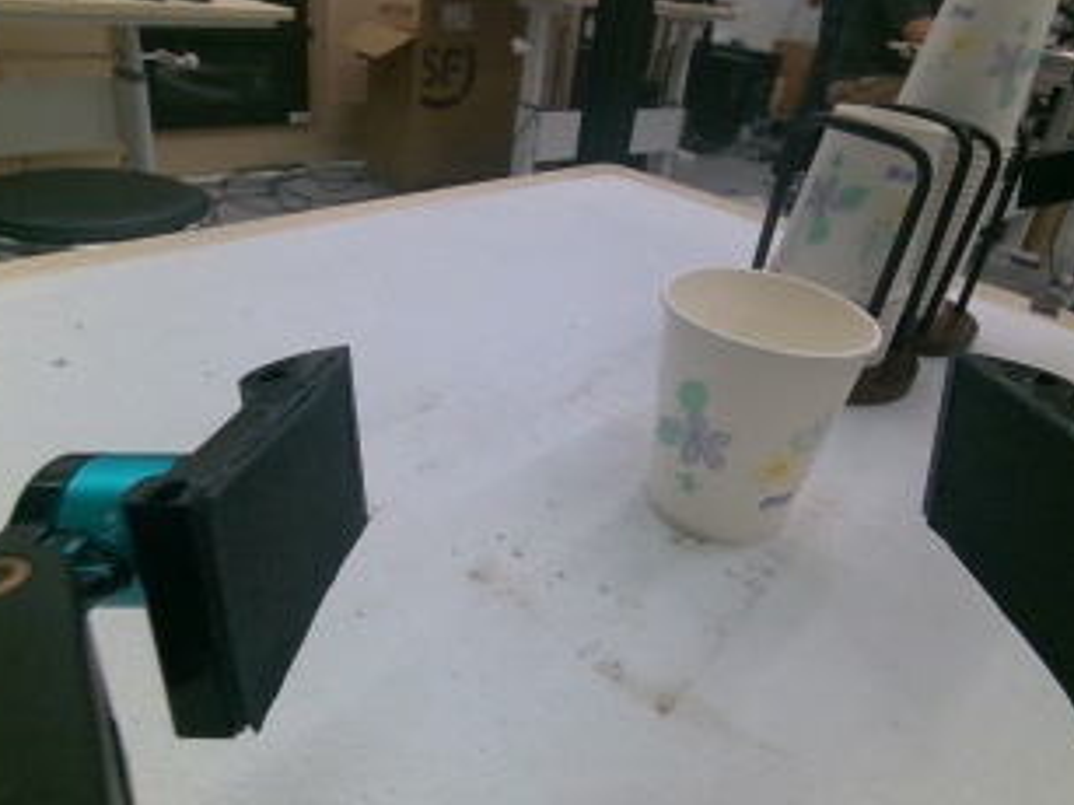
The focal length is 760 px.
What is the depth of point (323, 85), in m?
2.71
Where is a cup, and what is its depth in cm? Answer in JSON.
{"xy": [729, 474], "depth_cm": 25.6}
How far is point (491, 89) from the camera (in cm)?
266.7
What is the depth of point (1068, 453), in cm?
8.0
